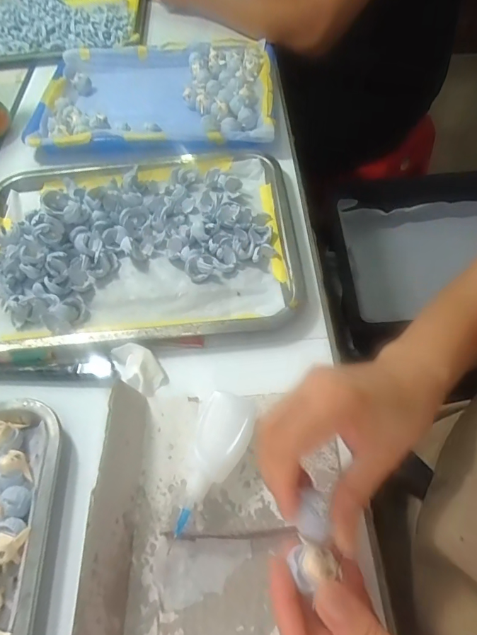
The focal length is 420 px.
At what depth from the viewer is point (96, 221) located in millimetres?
461

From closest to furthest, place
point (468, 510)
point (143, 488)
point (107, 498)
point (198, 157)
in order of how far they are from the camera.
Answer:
1. point (468, 510)
2. point (107, 498)
3. point (143, 488)
4. point (198, 157)

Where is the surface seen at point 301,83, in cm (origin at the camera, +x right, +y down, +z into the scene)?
(14.6, -54.6, 98.6)

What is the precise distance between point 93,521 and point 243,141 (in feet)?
1.468

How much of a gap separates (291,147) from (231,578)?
485mm

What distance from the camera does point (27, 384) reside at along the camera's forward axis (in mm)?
386

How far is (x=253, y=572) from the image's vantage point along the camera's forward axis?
28.8cm

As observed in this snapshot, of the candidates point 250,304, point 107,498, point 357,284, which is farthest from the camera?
point 357,284

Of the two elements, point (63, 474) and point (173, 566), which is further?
point (63, 474)

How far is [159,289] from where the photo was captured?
1.414 feet

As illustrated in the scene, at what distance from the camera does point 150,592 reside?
0.286 meters

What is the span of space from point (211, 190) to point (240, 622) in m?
0.417

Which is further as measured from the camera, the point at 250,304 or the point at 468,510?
the point at 250,304

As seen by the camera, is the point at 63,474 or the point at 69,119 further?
the point at 69,119

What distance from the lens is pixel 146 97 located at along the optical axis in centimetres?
63.3

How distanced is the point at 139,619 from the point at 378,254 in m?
0.673

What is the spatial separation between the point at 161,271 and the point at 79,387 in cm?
14.0

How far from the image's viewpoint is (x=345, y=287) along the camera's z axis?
703mm

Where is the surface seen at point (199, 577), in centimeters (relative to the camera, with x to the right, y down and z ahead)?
(-2.7, 17.6, 28.8)

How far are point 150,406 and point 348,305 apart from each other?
44.3cm

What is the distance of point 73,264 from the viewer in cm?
43.8

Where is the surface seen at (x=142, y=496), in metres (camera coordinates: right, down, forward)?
(-0.072, 0.135, 0.320)

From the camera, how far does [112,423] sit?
31.3 centimetres
